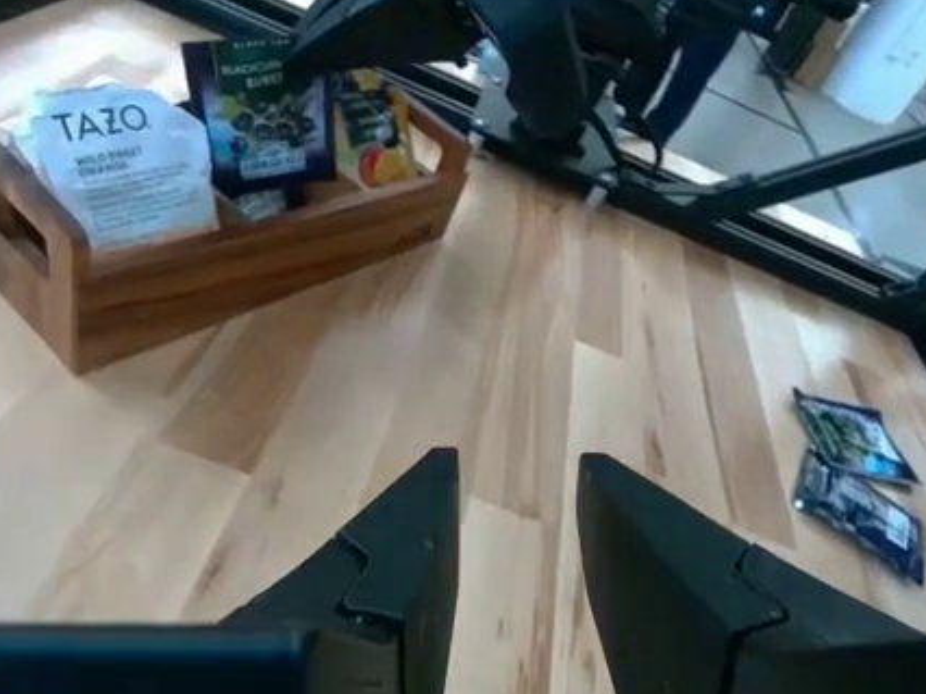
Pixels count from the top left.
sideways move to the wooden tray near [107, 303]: left 15.0 cm
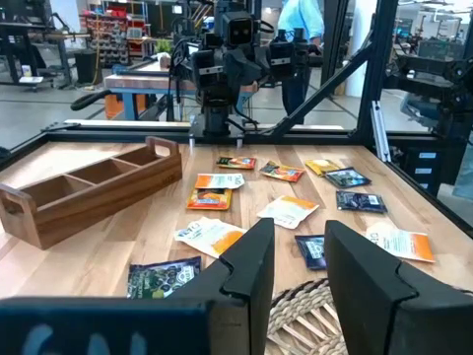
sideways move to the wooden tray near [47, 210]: left 27.4 cm
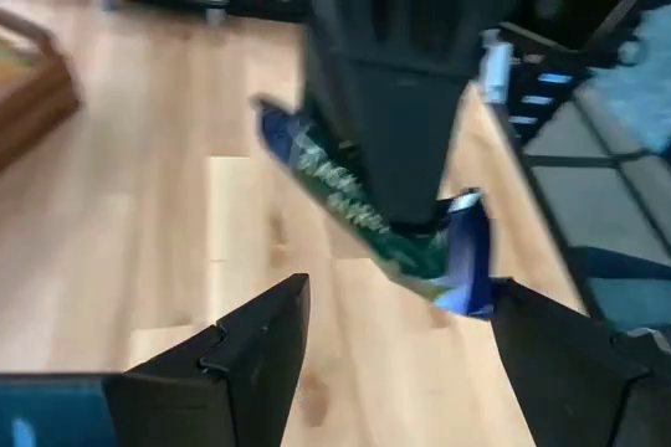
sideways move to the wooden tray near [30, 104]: left 25.1 cm
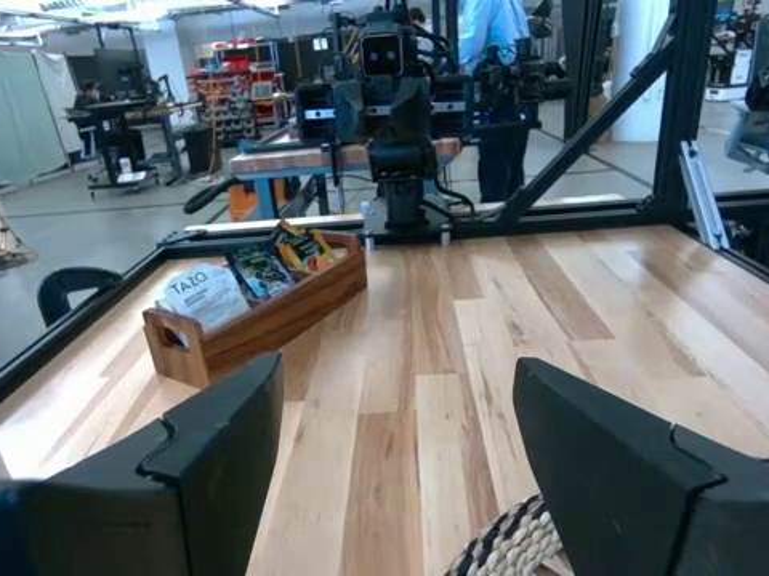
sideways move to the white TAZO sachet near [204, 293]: left 15.1 cm
